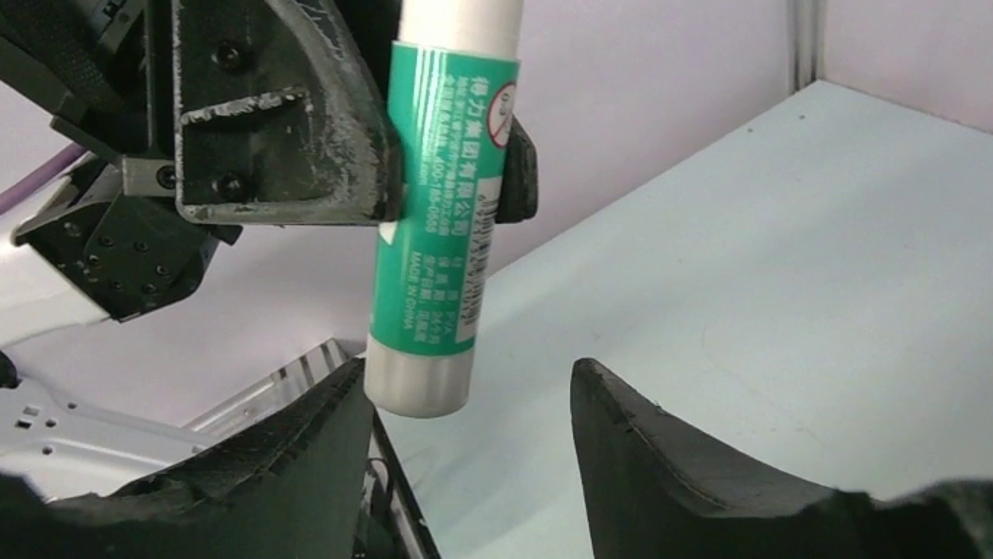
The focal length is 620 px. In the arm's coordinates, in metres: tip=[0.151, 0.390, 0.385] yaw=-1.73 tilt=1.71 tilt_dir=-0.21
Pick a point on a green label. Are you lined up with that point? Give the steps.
Green label: pixel (451, 88)
Going straight down, the gripper lands at: (468, 373)
Gap right in the picture: about 0.027 m (as if seen from straight overhead; perspective puts the point's pixel left of the landing spot)
Gap up in the picture: about -0.015 m (as if seen from straight overhead; perspective puts the point's pixel above the landing spot)
Picture right, in the arm's axes = (cos(yaw), sin(yaw)) = (cos(-1.73), sin(-1.73)) = (-0.159, -0.987)
Picture up, in the arm's axes = (-sin(yaw), cos(yaw)) = (0.987, -0.159)
Move = gap right * picture right + gap up * picture up = 0.027 * (-0.159, -0.987) + (-0.015) * (0.987, -0.159) = (-0.019, -0.024) m
New position = tip + move = (0.151, 0.390) + (-0.019, -0.024) = (0.132, 0.366) m
Length of the move = sqrt((-0.019)^2 + (-0.024)^2) = 0.031 m
Lined up (within 0.02 m)? 0.031 >= 0.02, so no
